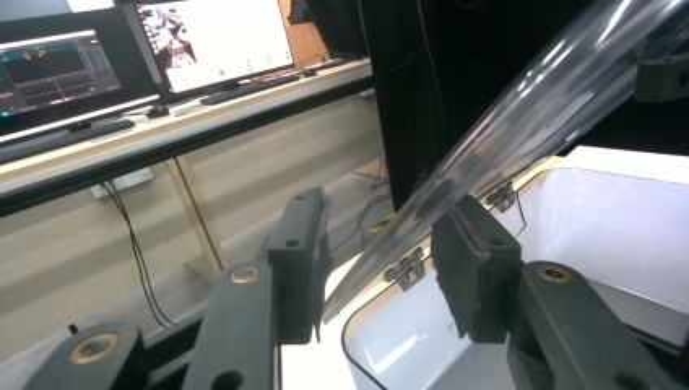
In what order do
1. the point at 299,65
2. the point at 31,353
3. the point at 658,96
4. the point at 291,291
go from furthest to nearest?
the point at 299,65, the point at 31,353, the point at 658,96, the point at 291,291

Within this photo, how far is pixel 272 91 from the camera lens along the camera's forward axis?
1339mm

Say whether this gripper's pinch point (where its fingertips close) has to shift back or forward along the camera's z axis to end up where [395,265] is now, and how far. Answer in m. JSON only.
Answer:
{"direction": "forward", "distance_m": 0.090}

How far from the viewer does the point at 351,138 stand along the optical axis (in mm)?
1701

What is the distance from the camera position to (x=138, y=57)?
52.68 inches

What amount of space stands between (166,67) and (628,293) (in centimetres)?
157.6

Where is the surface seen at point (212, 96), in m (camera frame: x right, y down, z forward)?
(-0.564, -0.419, 1.490)

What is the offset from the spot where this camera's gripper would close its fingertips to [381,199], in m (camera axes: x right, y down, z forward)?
(0.194, 0.013, 1.893)

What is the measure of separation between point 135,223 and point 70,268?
0.705ft

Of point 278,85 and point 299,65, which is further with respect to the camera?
point 299,65

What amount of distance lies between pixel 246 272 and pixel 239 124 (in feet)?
3.091

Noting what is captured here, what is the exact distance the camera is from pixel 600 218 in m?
0.266

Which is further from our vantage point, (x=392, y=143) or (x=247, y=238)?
(x=247, y=238)

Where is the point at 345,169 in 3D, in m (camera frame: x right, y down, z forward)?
(0.000, -0.126, 1.728)

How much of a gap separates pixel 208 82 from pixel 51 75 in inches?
20.77

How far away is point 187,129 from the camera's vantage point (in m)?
0.956

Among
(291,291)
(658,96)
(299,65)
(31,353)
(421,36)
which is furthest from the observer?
(299,65)

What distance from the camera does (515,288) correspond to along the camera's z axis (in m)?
0.074

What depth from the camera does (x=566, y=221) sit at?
0.283 m

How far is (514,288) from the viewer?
7.5 cm

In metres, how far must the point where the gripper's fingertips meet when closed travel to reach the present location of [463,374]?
0.184

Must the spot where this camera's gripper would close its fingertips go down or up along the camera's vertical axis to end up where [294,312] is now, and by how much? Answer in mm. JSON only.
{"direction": "down", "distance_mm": 18}

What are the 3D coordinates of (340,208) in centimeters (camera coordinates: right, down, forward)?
(-2.7, 7.4, 198.5)

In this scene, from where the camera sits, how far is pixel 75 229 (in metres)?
1.043

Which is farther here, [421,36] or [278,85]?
[278,85]

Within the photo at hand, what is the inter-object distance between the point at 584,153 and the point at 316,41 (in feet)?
5.662

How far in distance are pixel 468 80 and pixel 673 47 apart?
3.894 ft
